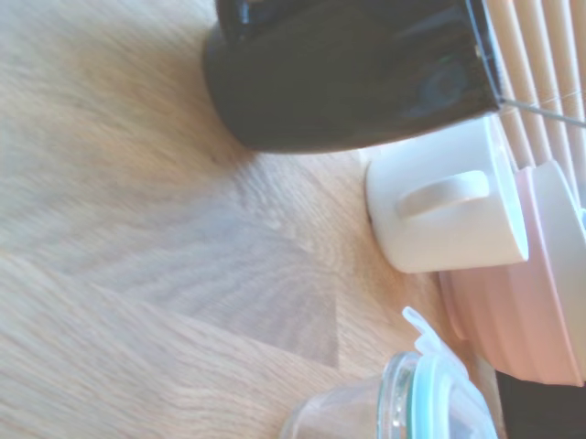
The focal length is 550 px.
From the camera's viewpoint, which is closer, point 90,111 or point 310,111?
point 90,111

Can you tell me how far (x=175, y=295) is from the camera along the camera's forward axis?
17.5 centimetres

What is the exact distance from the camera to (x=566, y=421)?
0.584 metres

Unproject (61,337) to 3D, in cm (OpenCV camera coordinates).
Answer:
(-5.8, 2.8, 13.5)

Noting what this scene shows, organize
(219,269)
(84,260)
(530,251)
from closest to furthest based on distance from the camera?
(84,260)
(219,269)
(530,251)

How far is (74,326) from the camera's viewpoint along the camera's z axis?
0.139 metres

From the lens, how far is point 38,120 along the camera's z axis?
0.144 metres

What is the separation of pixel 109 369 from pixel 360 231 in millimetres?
219

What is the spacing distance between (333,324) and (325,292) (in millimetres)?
17

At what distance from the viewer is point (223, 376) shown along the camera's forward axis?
187 millimetres

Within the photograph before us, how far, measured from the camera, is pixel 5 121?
13.5 cm

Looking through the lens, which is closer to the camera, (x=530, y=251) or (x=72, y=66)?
(x=72, y=66)

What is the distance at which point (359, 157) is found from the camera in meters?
0.375

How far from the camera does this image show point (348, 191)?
339 mm

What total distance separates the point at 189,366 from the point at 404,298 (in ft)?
0.799

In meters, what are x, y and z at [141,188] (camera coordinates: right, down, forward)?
(-0.050, -0.011, 0.172)

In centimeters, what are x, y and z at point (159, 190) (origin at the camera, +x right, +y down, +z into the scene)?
(-4.6, -1.0, 18.0)

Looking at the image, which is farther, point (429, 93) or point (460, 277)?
point (460, 277)

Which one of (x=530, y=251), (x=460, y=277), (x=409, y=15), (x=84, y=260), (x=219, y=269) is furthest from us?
(x=460, y=277)

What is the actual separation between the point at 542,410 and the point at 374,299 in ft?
1.219

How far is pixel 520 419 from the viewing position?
604mm

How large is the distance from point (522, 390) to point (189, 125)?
1.791 feet
